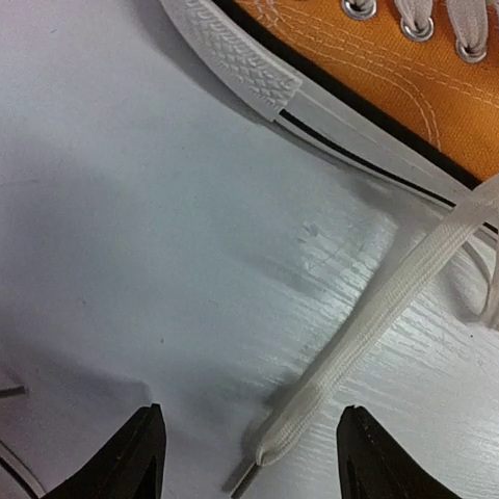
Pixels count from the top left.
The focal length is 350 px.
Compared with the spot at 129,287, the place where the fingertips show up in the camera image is lower.
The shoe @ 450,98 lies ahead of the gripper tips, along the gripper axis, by 0.030 meters.
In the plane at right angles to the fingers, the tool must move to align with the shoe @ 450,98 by 0.054 meters right and 0.088 meters up.
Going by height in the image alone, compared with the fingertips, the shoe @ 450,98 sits higher.
